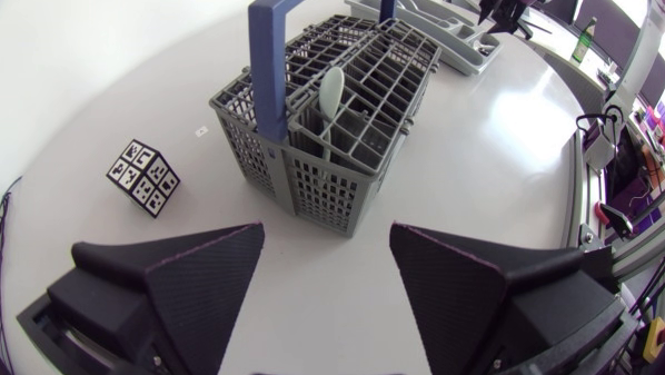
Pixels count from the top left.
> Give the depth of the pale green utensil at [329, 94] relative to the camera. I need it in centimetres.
~16.2 centimeters.
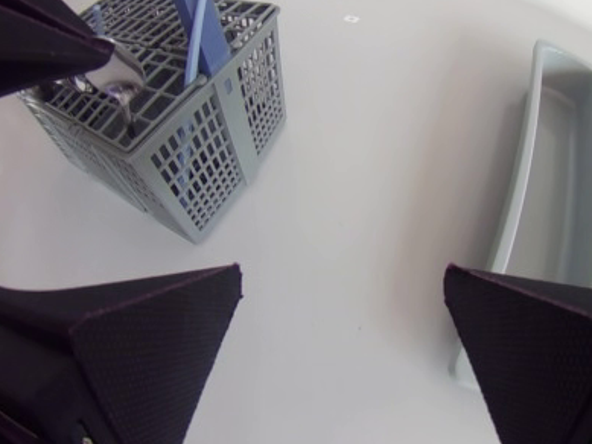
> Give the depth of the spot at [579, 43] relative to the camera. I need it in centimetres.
~36.6 centimeters.
